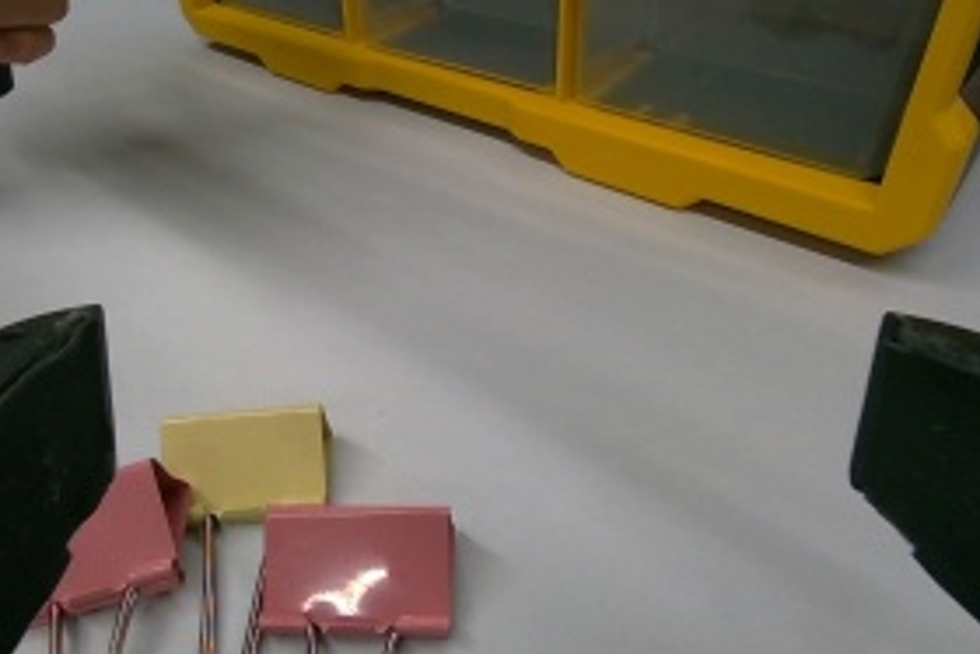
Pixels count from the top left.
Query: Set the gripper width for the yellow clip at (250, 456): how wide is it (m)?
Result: The estimated width of the yellow clip at (250, 456) is 0.026 m.
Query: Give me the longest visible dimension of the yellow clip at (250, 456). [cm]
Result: The longest visible dimension of the yellow clip at (250, 456) is 3.8 cm.
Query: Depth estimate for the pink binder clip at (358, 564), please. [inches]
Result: The pink binder clip at (358, 564) appears at a camera distance of 6.5 in.
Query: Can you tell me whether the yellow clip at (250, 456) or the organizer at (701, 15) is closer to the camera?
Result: Between the organizer at (701, 15) and the yellow clip at (250, 456), the nearer to the camera turns out to be the yellow clip.
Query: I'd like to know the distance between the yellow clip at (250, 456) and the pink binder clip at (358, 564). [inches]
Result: The yellow clip at (250, 456) and the pink binder clip at (358, 564) are 1.6 in apart.
